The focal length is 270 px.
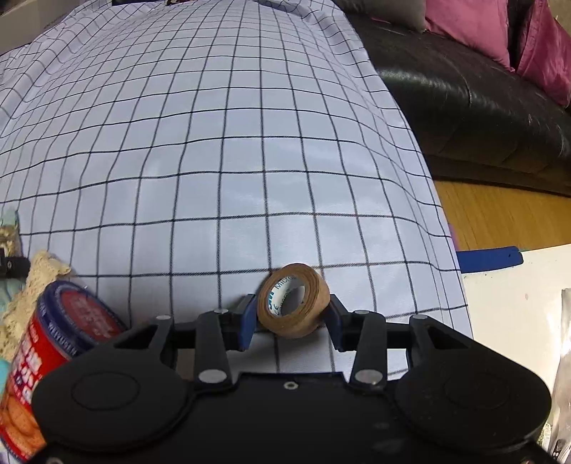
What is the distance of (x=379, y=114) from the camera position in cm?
30.0

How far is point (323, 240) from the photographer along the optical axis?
17.8cm

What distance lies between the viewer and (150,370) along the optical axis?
0.05 metres

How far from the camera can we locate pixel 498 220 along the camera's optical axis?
0.69 metres

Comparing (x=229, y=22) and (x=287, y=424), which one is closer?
(x=287, y=424)

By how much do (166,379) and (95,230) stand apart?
0.17 metres

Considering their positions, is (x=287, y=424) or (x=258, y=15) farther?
(x=258, y=15)

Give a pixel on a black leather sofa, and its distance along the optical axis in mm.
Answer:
(474, 92), 409 mm

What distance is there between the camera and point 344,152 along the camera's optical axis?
21.9cm

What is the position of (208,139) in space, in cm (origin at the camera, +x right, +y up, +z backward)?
(-7.0, 8.0, -20.3)

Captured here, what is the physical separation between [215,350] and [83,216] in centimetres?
18.3

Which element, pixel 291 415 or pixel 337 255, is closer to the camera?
pixel 291 415

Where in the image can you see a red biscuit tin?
[61,346]

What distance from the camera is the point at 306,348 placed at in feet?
0.48

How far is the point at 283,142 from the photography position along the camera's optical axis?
0.693ft

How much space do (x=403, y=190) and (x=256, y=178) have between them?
0.439 feet

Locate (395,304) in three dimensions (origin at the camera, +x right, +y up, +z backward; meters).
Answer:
(0.070, -0.047, -0.166)

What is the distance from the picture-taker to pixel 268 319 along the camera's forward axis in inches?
4.99

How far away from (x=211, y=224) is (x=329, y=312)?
0.10m
